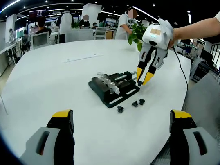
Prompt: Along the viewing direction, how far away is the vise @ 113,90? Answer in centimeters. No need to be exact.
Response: Looks like 25 centimeters.

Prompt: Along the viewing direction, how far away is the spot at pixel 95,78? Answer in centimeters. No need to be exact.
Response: Looks like 28 centimeters.

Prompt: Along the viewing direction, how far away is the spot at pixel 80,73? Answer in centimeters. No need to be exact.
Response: Looks like 38 centimeters.

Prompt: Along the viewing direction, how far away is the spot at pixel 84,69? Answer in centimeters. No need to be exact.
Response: Looks like 41 centimeters.

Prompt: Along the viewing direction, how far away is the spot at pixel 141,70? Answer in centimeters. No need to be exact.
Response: Looks like 26 centimeters.

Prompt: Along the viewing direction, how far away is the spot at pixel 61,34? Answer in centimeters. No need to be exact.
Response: Looks like 177 centimeters.

